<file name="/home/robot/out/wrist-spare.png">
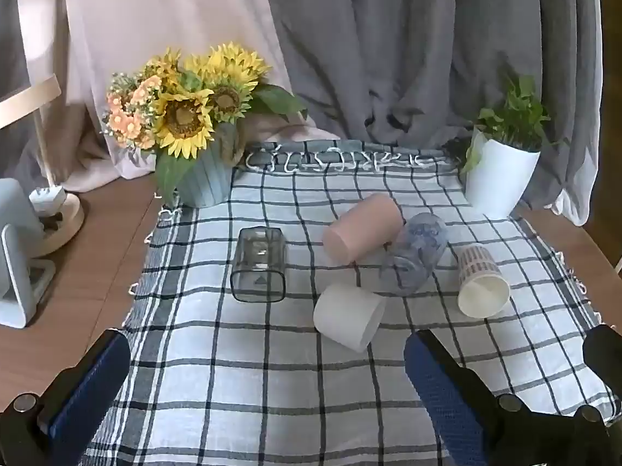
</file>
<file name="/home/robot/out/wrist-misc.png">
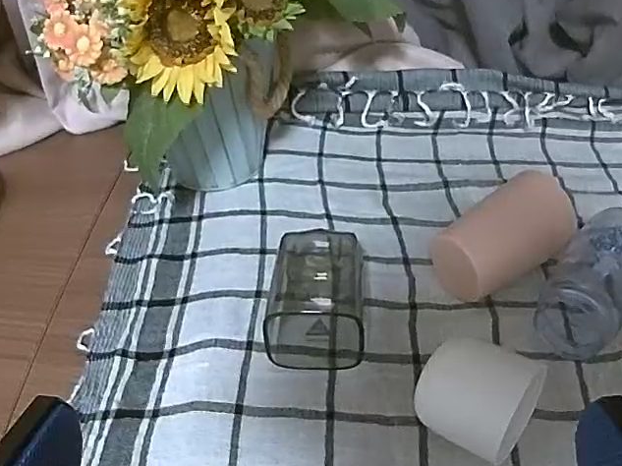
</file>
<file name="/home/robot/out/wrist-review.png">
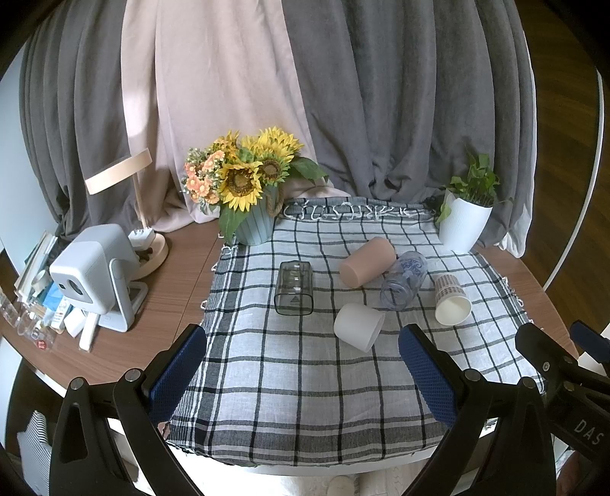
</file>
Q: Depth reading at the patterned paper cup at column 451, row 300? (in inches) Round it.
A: 14
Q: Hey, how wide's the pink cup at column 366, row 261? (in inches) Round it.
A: 3
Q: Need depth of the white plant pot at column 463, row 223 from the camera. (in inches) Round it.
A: 19
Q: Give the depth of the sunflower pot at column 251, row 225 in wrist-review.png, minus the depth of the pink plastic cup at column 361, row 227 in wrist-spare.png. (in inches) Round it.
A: 4
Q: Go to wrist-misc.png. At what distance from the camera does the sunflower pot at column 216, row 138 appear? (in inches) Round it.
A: 21
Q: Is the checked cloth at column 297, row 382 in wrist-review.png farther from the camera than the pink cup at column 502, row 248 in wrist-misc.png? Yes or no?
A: no
